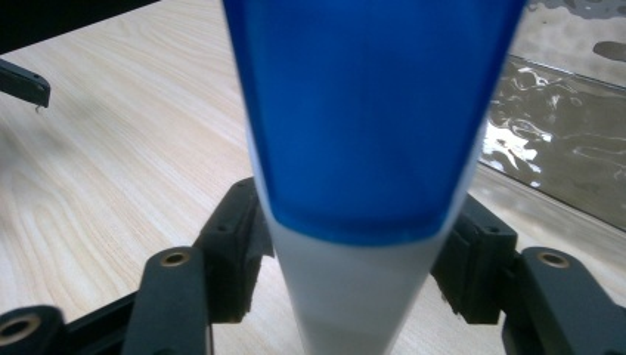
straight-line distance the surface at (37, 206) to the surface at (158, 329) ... 9 in
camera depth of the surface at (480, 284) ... 3 in
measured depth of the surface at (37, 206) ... 9 in
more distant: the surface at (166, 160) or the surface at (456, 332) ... The surface at (166, 160)
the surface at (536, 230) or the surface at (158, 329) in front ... The surface at (158, 329)
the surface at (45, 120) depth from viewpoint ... 11 in
